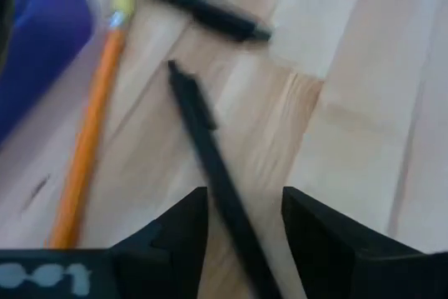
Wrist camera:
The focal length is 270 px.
**from the fingertips, is the slim matt black pen located at (214, 166) under 4 cm away
Yes or no?**
Yes

